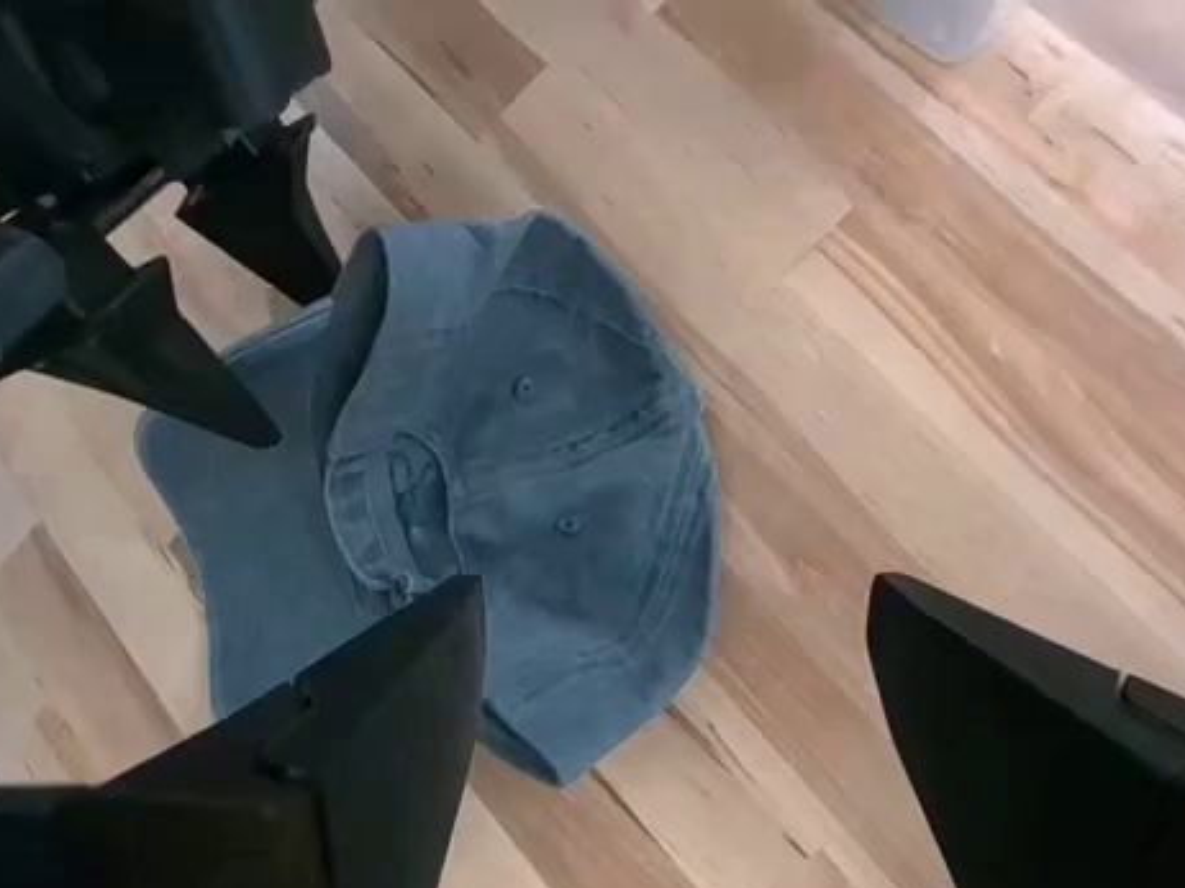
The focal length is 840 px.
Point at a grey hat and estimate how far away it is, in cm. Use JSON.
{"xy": [480, 399], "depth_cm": 33.8}
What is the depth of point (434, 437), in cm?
34.5
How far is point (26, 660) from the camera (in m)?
0.39
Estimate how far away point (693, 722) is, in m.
0.31
